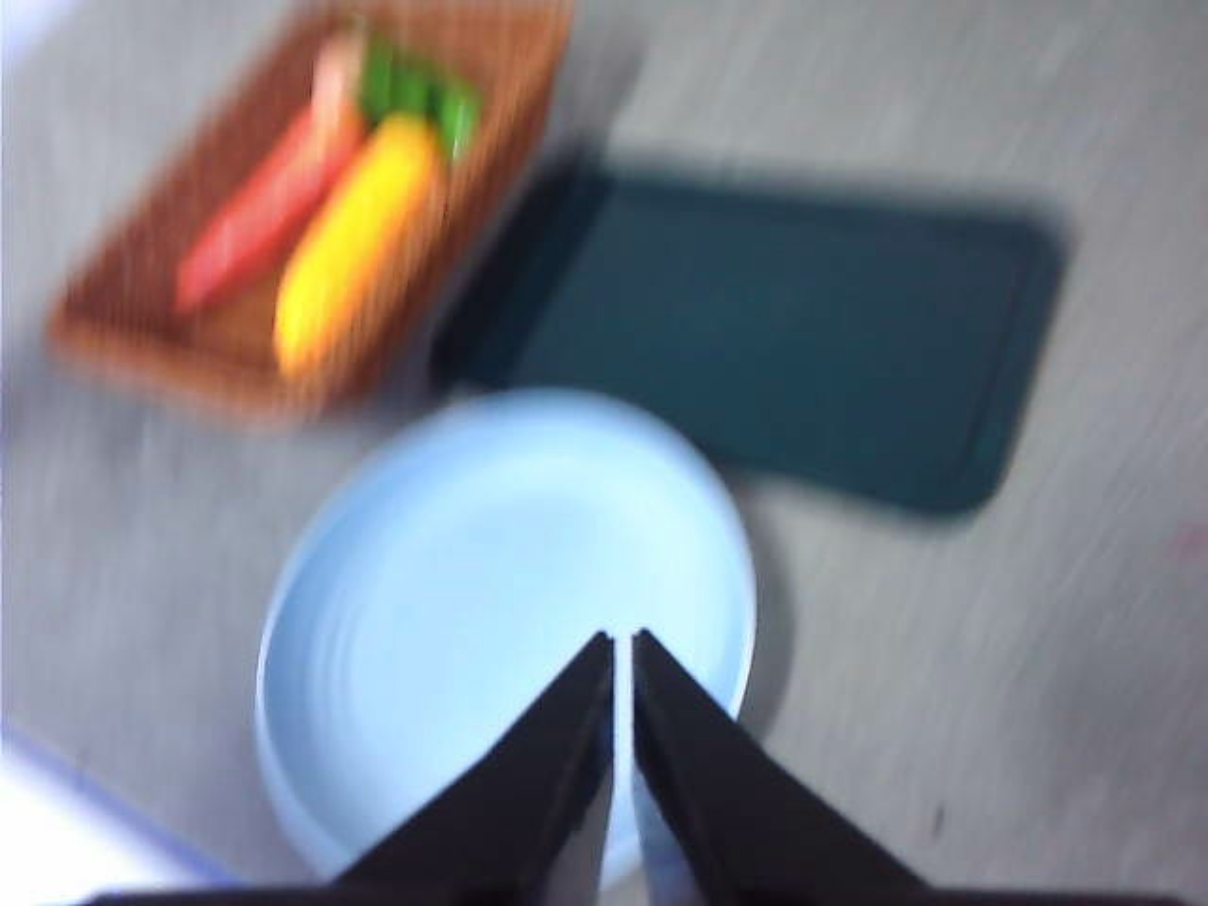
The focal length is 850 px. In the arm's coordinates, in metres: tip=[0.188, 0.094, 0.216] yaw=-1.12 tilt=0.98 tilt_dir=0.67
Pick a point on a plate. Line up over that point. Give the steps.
Plate: pixel (531, 520)
Going straight down, the gripper lands at: (801, 850)
Gap right in the image ≈ -0.100 m
Gap up in the image ≈ 0.134 m
Image right, in the arm's axes = (cos(yaw), sin(yaw)) = (cos(-1.12), sin(-1.12)) = (0.436, -0.900)
Image up, in the arm's axes = (-sin(yaw), cos(yaw)) = (0.900, 0.436)
Move = gap right × image right + gap up × image up = -0.100 × (0.436, -0.900) + 0.134 × (0.900, 0.436) = (0.077, 0.148) m
New position = tip + move = (0.188, 0.094) + (0.077, 0.148) = (0.265, 0.242) m
Length of the move = √(0.077² + 0.148²) = 0.167 m
Lined up before moving (within 0.02 m)? 0.167 ≥ 0.02, so no
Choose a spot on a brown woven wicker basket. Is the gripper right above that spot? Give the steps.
Brown woven wicker basket: pixel (116, 325)
Going straight down, the gripper lands at: (801, 850)
Gap right in the image ≈ -0.323 m
Gap up in the image ≈ 0.258 m
Image right, in the arm's axes = (cos(yaw), sin(yaw)) = (cos(-1.12), sin(-1.12)) = (0.436, -0.900)
Image up, in the arm's axes = (-sin(yaw), cos(yaw)) = (0.900, 0.436)
Move = gap right × image right + gap up × image up = -0.323 × (0.436, -0.900) + 0.258 × (0.900, 0.436) = (0.091, 0.403) m
New position = tip + move = (0.188, 0.094) + (0.091, 0.403) = (0.279, 0.497) m
Length of the move = √(0.091² + 0.403²) = 0.413 m
Lined up (within 0.02 m)? 0.413 ≥ 0.02, so no
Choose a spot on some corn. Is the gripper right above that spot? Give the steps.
Corn: pixel (350, 236)
Going straight down, the gripper lands at: (801, 850)
Gap right in the image ≈ -0.176 m
Gap up in the image ≈ 0.267 m
Image right, in the arm's axes = (cos(yaw), sin(yaw)) = (cos(-1.12), sin(-1.12)) = (0.436, -0.900)
Image up, in the arm's axes = (-sin(yaw), cos(yaw)) = (0.900, 0.436)
Move = gap right × image right + gap up × image up = -0.176 × (0.436, -0.900) + 0.267 × (0.900, 0.436) = (0.164, 0.275) m
New position = tip + move = (0.188, 0.094) + (0.164, 0.275) = (0.352, 0.369) m
Length of the move = √(0.164² + 0.275²) = 0.320 m
Lined up (within 0.02 m)? 0.320 ≥ 0.02, so no
